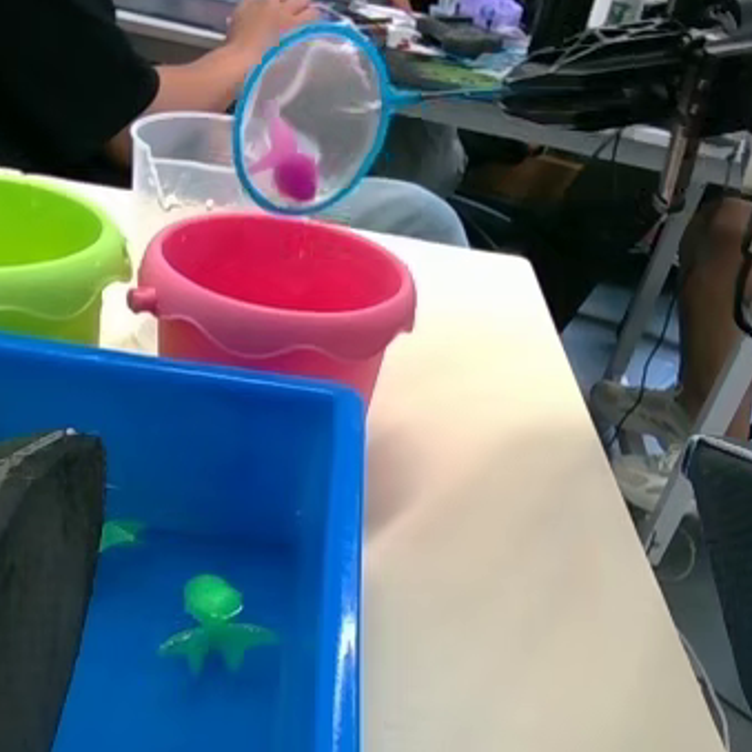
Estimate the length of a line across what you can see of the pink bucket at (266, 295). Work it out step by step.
Actual size ≈ 11.2 cm
Edge pixels: (140, 266), (408, 328)
Apparent size = √((408 - 140)² + (328 - 266)²) = 275 px
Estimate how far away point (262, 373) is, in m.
0.308
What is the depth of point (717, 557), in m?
0.095
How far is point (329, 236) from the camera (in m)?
0.400
